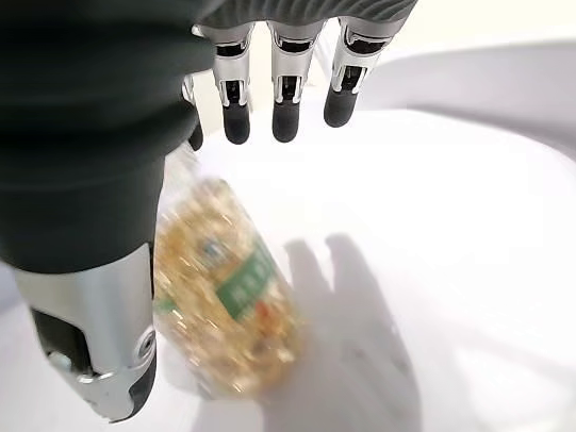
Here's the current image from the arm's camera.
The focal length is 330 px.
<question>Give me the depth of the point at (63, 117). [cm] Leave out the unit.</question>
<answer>4.0</answer>
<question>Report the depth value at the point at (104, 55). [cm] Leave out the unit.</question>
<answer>3.9</answer>
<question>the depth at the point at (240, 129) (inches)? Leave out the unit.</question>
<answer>6.0</answer>
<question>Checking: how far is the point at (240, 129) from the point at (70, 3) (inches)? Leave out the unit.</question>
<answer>4.6</answer>
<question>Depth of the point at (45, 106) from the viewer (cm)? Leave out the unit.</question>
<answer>3.9</answer>
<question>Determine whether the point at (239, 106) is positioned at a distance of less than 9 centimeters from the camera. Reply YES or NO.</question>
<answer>NO.</answer>
